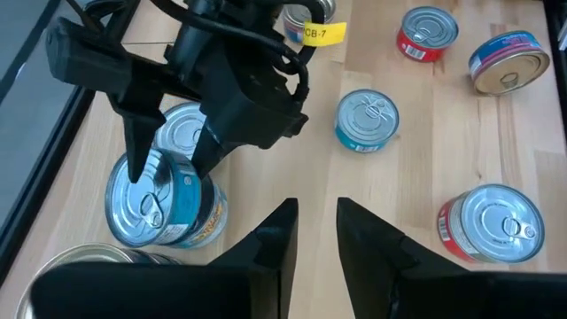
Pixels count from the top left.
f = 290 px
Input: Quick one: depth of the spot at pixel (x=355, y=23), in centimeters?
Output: Roughly 48.8 cm from the viewpoint.
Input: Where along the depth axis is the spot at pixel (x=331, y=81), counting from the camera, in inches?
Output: Somewhere near 17.6 in.
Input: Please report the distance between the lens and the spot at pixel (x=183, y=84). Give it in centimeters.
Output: 19.2 cm from the camera.
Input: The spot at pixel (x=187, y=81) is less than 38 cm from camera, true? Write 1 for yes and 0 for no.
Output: 1
